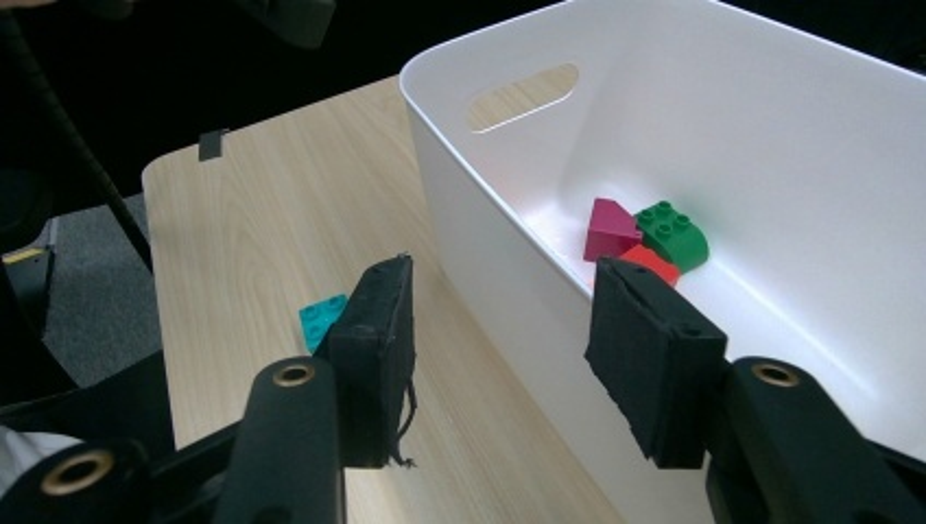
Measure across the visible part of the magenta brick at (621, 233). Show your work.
Actual size: about 3.4 cm
Opposite edges: (588, 228), (642, 237)
Apparent size = sqrt((642 - 588)^2 + (237 - 228)^2) = 55 px
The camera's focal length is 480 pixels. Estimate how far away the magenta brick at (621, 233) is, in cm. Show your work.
Distance = focal length * actual size / apparent size = 480 * 3.4 / 55 = 29.7 cm
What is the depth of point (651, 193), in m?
0.344
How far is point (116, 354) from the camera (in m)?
1.035
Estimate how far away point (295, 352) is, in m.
0.304
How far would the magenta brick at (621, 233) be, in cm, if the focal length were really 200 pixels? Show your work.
Distance = focal length * actual size / apparent size = 200 * 3.4 / 55 = 12.4 cm
